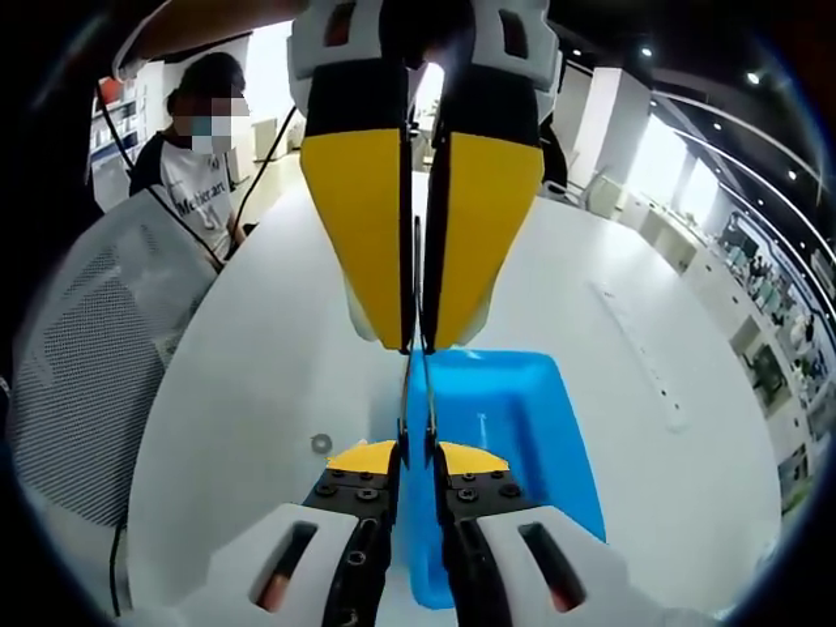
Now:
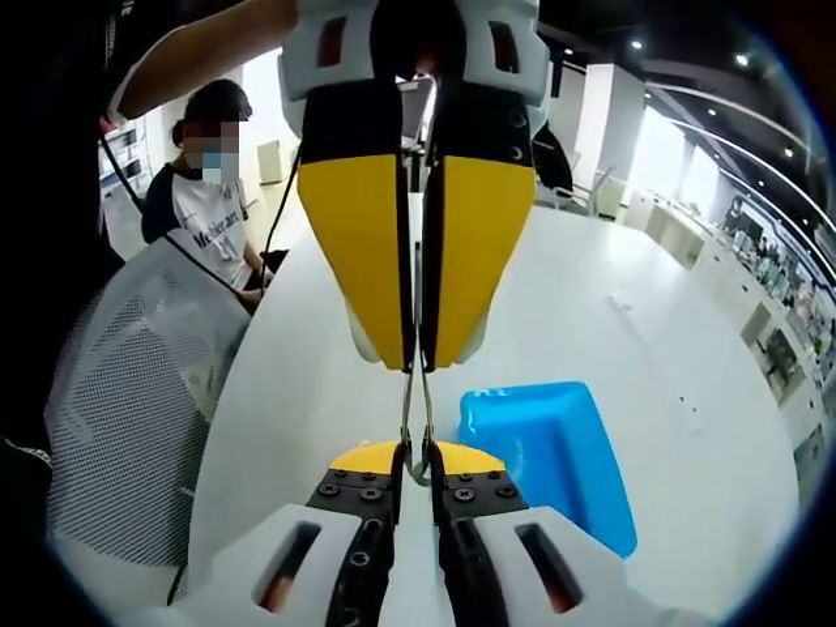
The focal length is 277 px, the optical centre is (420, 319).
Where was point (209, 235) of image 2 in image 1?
[194, 203]
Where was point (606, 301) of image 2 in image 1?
[587, 286]
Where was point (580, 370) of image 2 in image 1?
[553, 349]
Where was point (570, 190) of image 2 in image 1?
[563, 185]
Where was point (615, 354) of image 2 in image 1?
[592, 338]
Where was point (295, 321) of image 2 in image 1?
[261, 281]
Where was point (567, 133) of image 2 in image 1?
[567, 131]
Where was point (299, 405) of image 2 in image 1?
[252, 361]
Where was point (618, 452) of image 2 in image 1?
[589, 440]
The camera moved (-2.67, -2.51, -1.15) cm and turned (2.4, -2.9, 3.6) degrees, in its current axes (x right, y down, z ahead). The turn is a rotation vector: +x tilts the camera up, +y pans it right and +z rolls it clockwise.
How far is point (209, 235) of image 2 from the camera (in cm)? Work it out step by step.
In image 1: (194, 203)
Lens distortion: too large to triangulate
Estimated depth ~ 57.0 cm
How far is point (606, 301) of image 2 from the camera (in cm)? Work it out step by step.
In image 1: (587, 286)
Lens distortion: too large to triangulate
Estimated depth ~ 40.8 cm
